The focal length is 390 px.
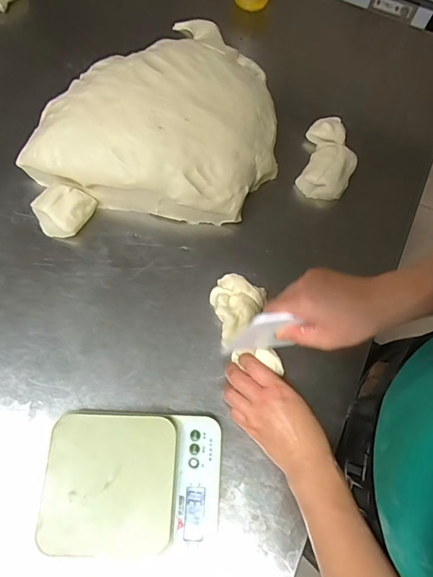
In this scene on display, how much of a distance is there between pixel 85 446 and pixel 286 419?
8.91 inches

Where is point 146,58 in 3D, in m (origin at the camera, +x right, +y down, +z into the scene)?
(-0.104, -0.343, 0.576)

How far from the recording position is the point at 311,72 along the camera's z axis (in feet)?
2.924

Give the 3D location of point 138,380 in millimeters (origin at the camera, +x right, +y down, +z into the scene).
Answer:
(-100, 117, 495)

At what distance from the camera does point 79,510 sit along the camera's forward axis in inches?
16.05

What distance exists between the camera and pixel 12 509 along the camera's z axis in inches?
17.59

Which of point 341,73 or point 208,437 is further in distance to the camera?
point 341,73

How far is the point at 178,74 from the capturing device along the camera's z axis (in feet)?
1.837

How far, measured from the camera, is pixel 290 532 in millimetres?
438

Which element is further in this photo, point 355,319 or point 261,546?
point 261,546

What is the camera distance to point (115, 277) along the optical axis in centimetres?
54.6

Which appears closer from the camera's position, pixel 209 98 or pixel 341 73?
pixel 209 98

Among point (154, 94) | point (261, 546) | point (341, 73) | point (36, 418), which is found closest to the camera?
point (261, 546)

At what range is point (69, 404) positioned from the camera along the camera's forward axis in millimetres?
483

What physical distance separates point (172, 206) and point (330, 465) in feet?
1.263

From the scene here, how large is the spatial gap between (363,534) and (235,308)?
270 mm

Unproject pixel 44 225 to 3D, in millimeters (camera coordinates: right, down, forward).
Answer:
(-250, -91, 559)

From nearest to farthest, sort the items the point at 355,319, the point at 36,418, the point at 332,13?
1. the point at 355,319
2. the point at 36,418
3. the point at 332,13

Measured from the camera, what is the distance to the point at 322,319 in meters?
0.361

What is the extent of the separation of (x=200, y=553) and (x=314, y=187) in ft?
1.646

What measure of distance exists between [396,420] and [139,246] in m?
0.399

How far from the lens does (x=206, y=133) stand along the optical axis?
1.748 ft

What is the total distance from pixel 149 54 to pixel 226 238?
0.300 metres
